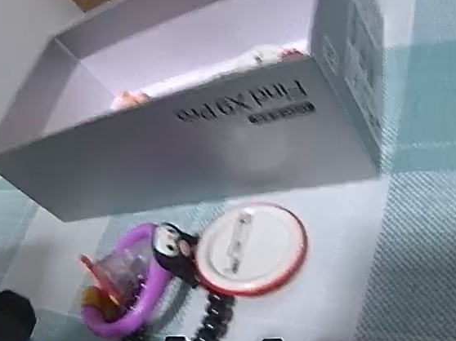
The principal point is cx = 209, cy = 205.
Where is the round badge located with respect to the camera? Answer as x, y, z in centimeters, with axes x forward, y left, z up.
(19.1, -1.1, -0.8)
